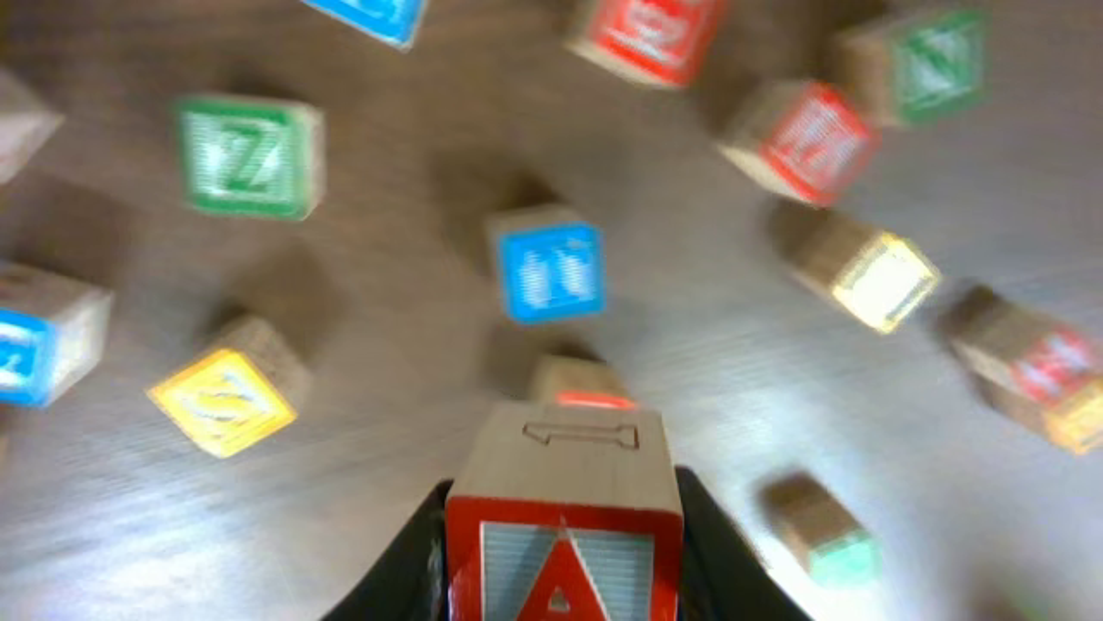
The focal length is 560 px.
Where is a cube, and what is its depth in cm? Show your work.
Location: (564, 502)
Edges: (447, 512), (681, 512)
Span in pixels = 681 - 447 = 234 px
Real span: about 3.0 cm
Depth = focal length * real span / span in pixels = 560 * 3.0 / 234 = 7.2 cm
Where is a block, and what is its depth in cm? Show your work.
Location: (231, 397)
Edges: (203, 352), (271, 433)
Span in pixels = sqrt((271 - 203)^2 + (433 - 352)^2) = 106 px
Real span: about 3.3 cm
Depth = focal length * real span / span in pixels = 560 * 3.3 / 106 = 17.4 cm
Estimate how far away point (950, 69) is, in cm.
17.9
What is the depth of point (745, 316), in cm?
23.7
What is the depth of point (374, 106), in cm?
18.1
